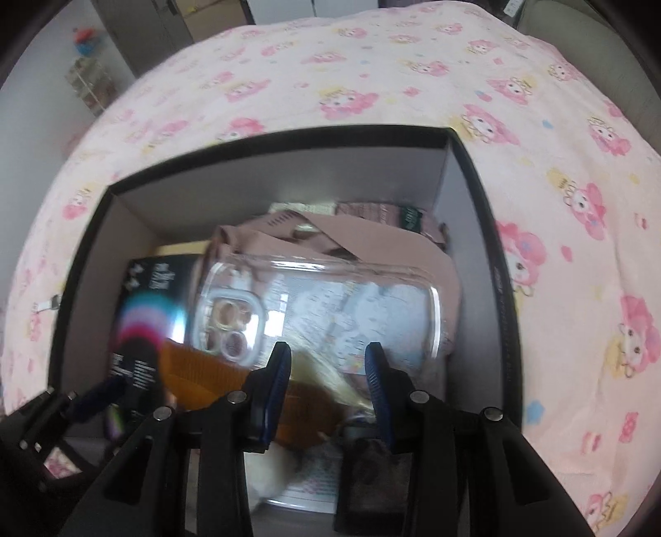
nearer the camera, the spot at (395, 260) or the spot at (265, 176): spot at (395, 260)
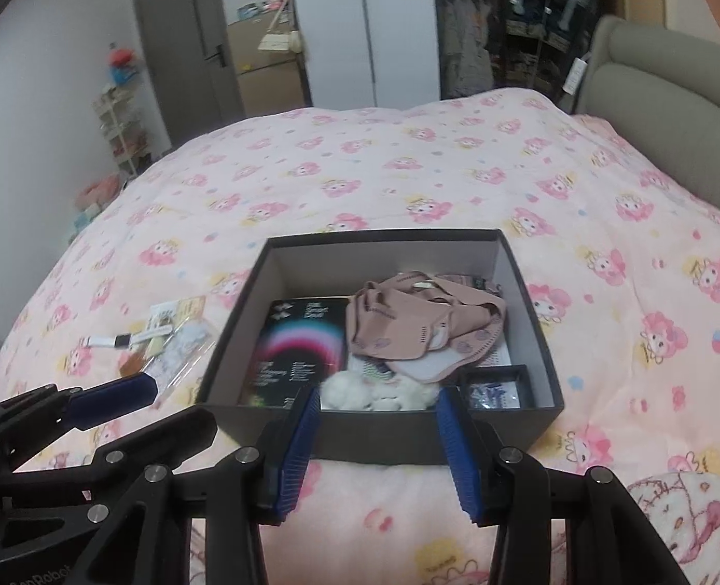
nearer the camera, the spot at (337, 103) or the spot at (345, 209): spot at (345, 209)
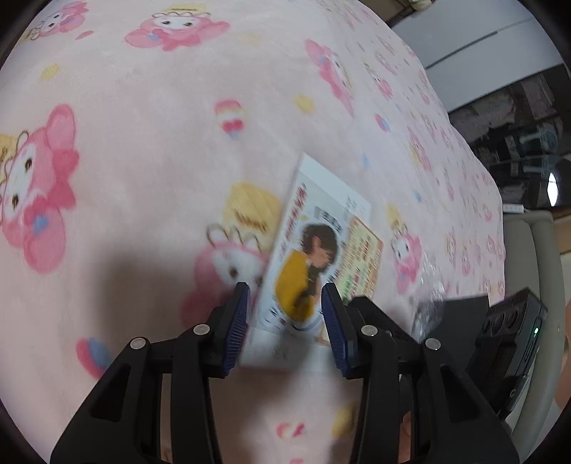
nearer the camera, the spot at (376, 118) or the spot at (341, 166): spot at (341, 166)
